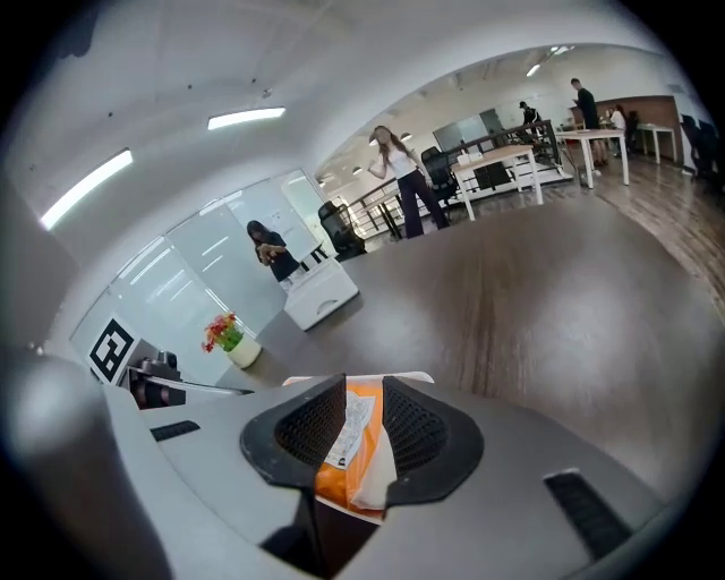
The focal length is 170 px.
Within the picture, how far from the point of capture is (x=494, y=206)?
191.4 cm

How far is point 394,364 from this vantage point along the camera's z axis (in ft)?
0.759

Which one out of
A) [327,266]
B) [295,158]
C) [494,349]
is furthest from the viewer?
[295,158]

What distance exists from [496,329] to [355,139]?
167.73 inches

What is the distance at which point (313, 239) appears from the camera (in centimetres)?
326.7

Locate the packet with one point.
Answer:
[354,460]

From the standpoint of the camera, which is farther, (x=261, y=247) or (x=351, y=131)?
(x=351, y=131)

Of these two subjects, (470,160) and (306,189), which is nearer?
(470,160)

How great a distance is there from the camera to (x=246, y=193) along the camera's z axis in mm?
2377

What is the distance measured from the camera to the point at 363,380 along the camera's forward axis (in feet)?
0.562

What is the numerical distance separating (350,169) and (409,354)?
5.124 metres

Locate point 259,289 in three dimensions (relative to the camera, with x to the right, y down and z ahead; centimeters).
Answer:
(-167.4, -3.2, 249.9)

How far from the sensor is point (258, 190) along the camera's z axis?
253.2 centimetres

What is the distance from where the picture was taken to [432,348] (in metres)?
0.219

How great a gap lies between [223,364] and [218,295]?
1016 mm

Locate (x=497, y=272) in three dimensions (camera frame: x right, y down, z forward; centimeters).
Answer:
(22.9, -3.3, 25.0)

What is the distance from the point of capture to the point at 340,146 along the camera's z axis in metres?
2.789

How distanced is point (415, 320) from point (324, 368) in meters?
0.187
